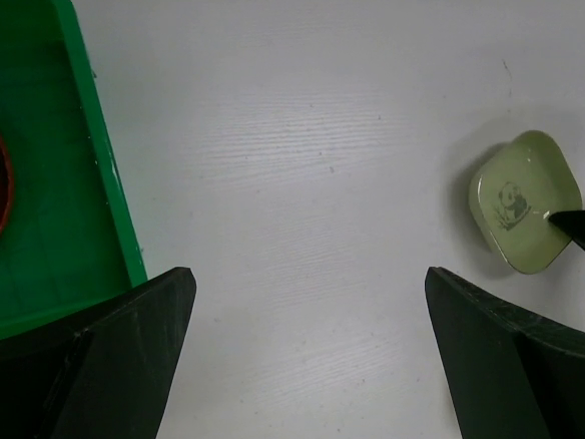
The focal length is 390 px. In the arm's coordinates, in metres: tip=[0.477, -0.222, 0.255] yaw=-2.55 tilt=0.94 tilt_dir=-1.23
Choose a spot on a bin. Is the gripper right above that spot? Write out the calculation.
Bin: at (60, 186)
Spot straight below the gripper: (236, 251)
Gap right in the picture ≈ -0.144 m
Gap up in the picture ≈ 0.055 m
Picture right, in the arm's axes = (cos(yaw), sin(yaw)) = (cos(-2.55), sin(-2.55)) = (-0.830, -0.558)
Picture up, in the arm's axes = (-sin(yaw), cos(yaw)) = (0.558, -0.830)
Move = gap right × picture right + gap up × picture up = -0.144 × (-0.830, -0.558) + 0.055 × (0.558, -0.830) = (0.150, 0.035) m
Goal = tip + move = (0.477, -0.222) + (0.150, 0.035) = (0.627, -0.187) m
Distance to move = √(0.150² + 0.035²) = 0.154 m
Lined up (within 0.02 m)? 0.154 ≥ 0.02, so no
